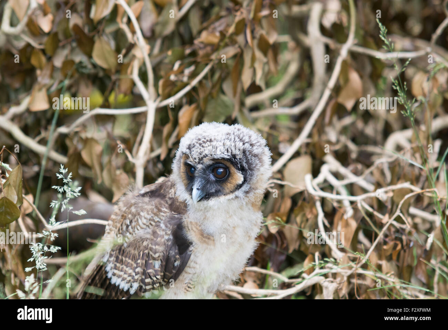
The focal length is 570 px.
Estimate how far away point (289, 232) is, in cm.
76.6
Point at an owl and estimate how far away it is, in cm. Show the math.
Pixel: (186, 221)
Edge pixels: (111, 298), (265, 141)
Apparent size = √((265 − 111)² + (298 − 141)²) = 220 px
True size ≈ 25.5 cm
Depth = focal length × true size ÷ apparent size = 570 × 25.5 ÷ 220 = 66.1 cm
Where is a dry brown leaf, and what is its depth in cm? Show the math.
Pixel: (350, 90)
Edge pixels: (347, 110), (355, 71)
Apparent size = √((355 − 347)² + (110 − 71)²) = 40 px
True size ≈ 6.0 cm
Depth = focal length × true size ÷ apparent size = 570 × 6.0 ÷ 40 = 85.5 cm
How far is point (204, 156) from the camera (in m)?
0.61
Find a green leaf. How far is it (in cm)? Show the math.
Pixel: (16, 184)
Edge pixels: (16, 166), (17, 205)
Apparent size = √((17 − 16)² + (205 − 166)²) = 39 px
True size ≈ 4.3 cm
Depth = focal length × true size ÷ apparent size = 570 × 4.3 ÷ 39 = 62.8 cm
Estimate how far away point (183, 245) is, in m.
0.66
